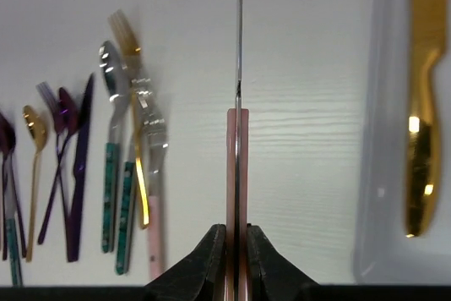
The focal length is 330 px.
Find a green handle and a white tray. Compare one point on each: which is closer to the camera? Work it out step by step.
Green handle: at (128, 193), depth ≈ 32.3 cm
White tray: at (436, 258), depth ≈ 18.7 cm
Depths: 18.7 < 32.3
Answer: white tray
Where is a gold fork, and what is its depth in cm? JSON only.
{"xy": [128, 43], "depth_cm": 32.6}
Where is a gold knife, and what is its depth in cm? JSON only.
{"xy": [432, 49], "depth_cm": 18.3}
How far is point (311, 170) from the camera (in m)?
0.232
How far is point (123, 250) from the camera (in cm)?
33.0
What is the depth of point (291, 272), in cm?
8.9
